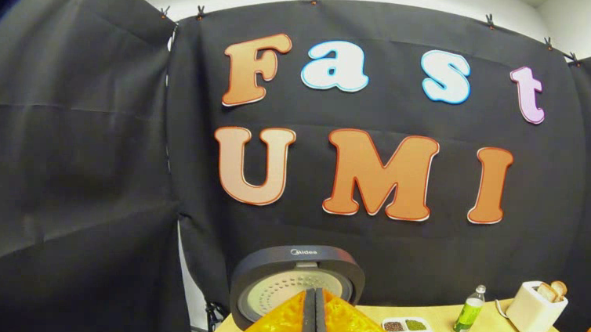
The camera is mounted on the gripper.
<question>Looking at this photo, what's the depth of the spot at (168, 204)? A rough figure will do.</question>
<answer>About 96 cm from the camera.</answer>
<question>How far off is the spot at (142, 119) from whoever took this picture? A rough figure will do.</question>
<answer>Roughly 85 cm.</answer>
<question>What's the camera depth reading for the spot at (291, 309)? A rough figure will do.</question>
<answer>About 12 cm from the camera.</answer>
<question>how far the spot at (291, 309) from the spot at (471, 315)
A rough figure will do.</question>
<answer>It comes to 73 cm.</answer>
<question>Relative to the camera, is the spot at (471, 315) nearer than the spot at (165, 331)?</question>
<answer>yep</answer>
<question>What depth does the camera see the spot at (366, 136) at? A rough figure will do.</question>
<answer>Approximately 79 cm.</answer>
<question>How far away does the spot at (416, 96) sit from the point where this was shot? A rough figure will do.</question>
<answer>The spot at (416, 96) sits about 75 cm away.</answer>
